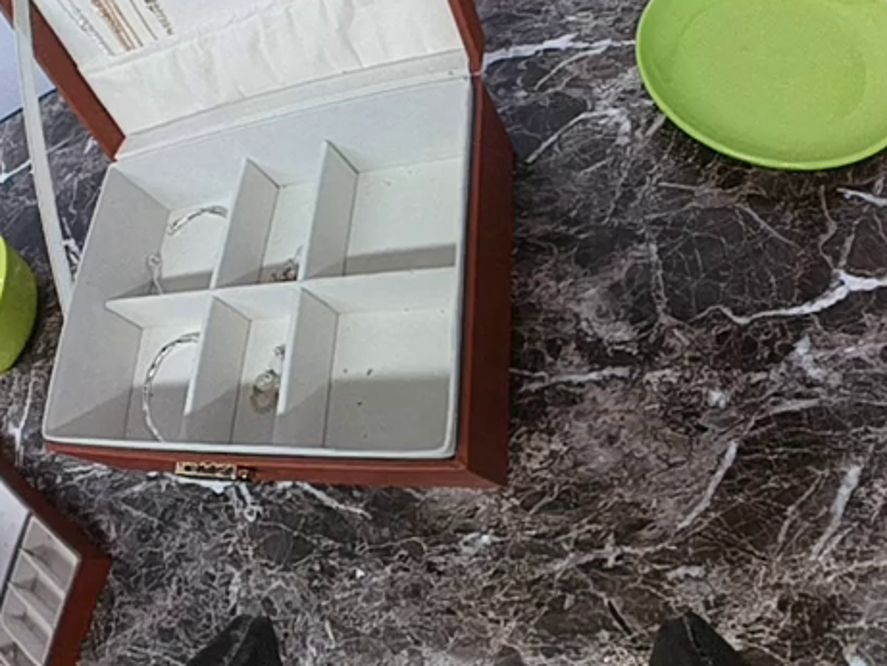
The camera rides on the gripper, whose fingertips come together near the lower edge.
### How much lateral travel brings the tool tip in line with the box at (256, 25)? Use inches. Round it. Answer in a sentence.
Taken left-right from the claw, the box at (256, 25) is located 4 in left.

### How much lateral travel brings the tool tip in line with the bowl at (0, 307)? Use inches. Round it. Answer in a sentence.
Taken left-right from the claw, the bowl at (0, 307) is located 12 in left.

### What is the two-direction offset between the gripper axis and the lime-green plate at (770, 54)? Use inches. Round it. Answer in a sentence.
It's 6 in right and 3 in up in the gripper's frame.

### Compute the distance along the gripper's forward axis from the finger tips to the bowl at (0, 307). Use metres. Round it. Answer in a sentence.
Projected onto the approach axis, the distance from the fingertips to the bowl at (0, 307) comes to 0.26 m.

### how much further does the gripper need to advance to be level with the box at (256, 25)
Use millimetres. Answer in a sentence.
Counting only the direction the gripper points, the box at (256, 25) is ahead of the jaw tips by 258 mm.

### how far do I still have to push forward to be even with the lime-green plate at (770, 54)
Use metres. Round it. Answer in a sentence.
Moving straight along its axis, the tool tip reaches the level of the lime-green plate at (770, 54) after 0.27 m.

